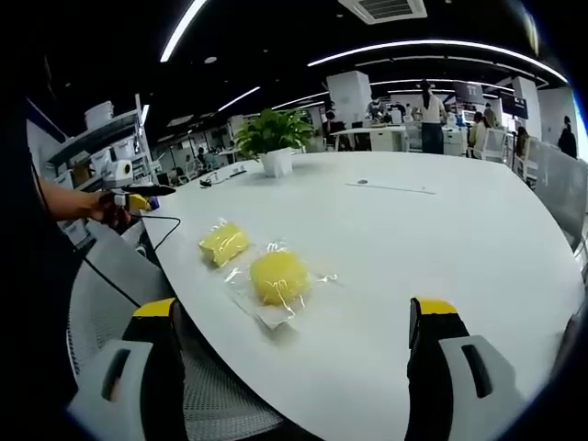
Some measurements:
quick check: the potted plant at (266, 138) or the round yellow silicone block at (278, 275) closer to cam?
the round yellow silicone block
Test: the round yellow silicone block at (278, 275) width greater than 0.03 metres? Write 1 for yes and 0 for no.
1
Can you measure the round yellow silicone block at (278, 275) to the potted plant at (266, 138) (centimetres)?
68.6 centimetres
